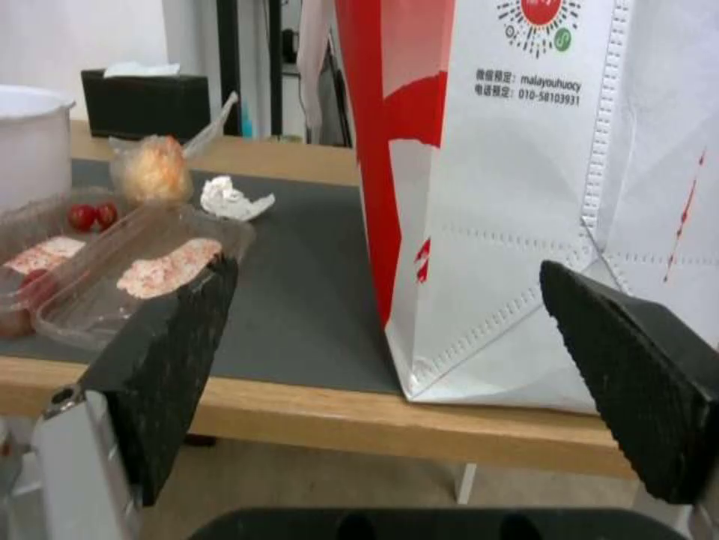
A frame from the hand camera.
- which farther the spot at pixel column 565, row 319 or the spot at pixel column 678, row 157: the spot at pixel column 678, row 157
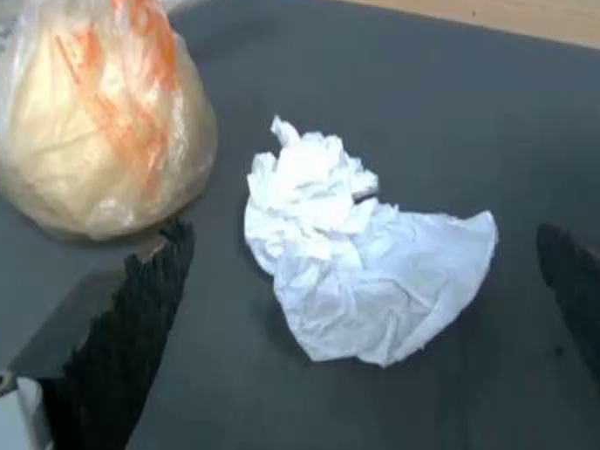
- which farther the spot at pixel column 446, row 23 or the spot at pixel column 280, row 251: the spot at pixel column 446, row 23
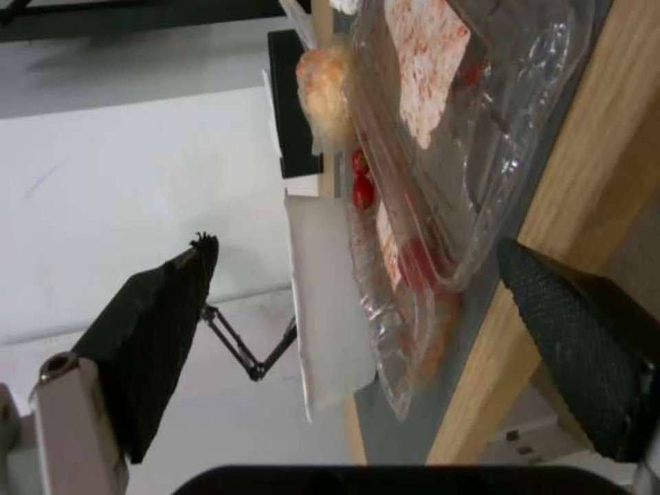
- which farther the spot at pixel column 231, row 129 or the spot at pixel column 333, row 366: the spot at pixel column 231, row 129
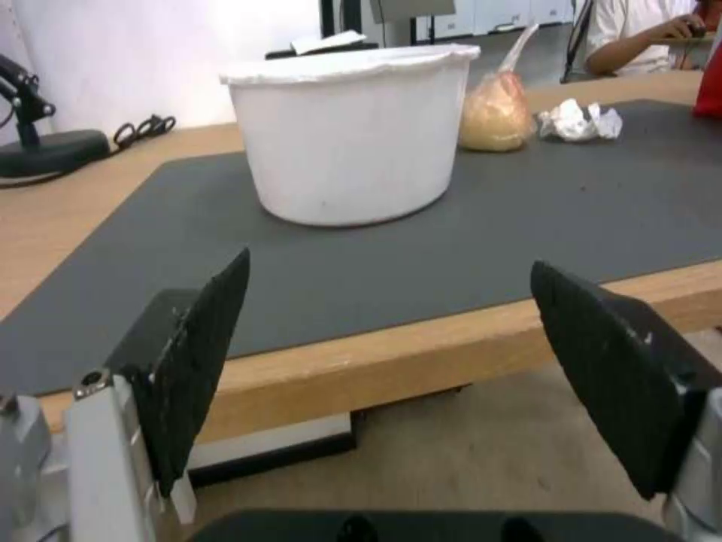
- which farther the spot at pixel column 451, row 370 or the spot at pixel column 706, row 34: the spot at pixel column 706, row 34
